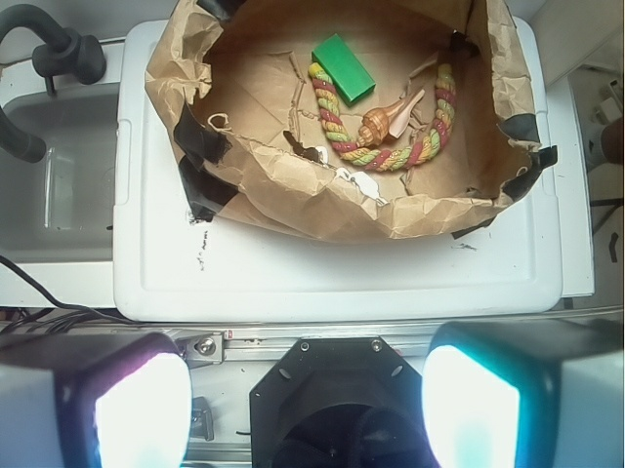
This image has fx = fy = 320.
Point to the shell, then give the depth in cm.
(387,121), 28.4 centimeters
